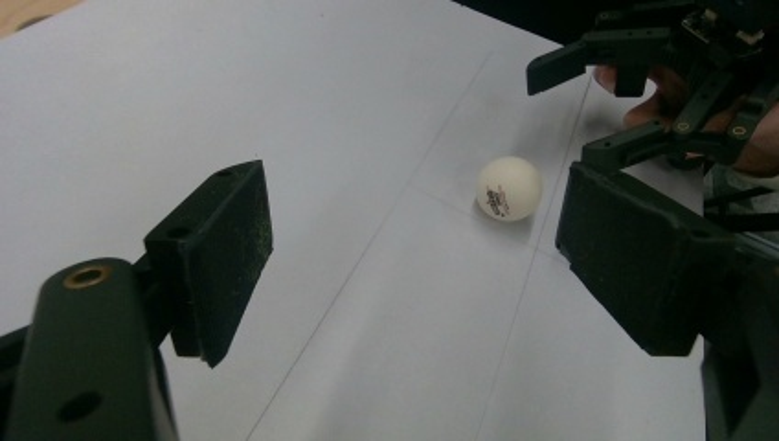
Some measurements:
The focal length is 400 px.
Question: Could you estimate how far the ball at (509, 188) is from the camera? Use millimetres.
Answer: Close to 232 mm.

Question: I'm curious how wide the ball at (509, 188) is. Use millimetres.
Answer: I'd put it at 38 mm.

